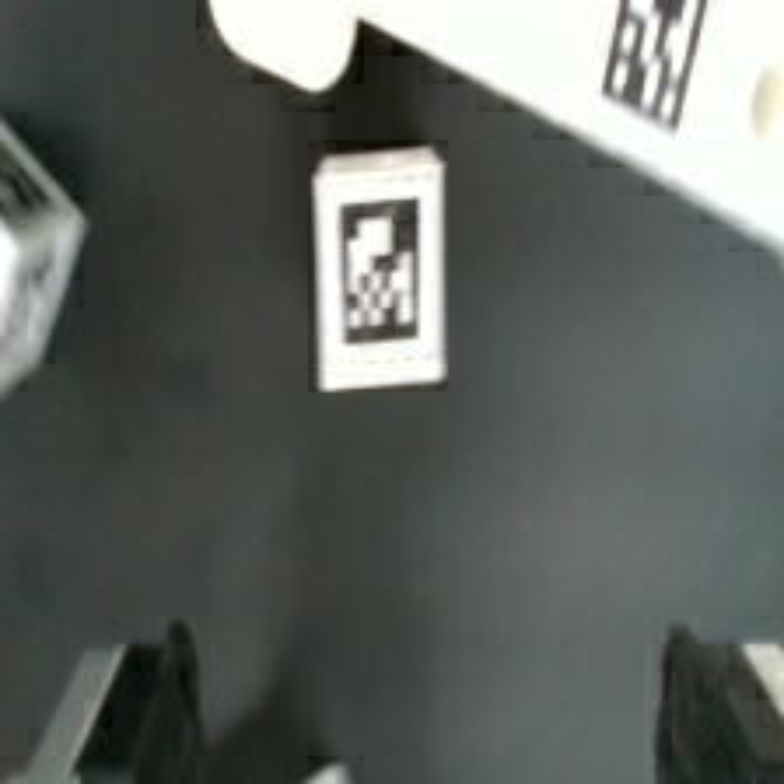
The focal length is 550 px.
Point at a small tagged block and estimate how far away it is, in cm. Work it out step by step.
Location: (379, 215)
Edges: (315, 270), (441, 268)
Apparent size = √((441 - 315)² + (270 - 268)²) = 126 px
Actual size ≈ 3.1 cm
Depth = focal length × actual size / apparent size = 550 × 3.1 / 126 = 13.5 cm
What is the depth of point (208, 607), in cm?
18.1
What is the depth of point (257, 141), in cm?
15.7
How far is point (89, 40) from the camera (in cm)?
15.0
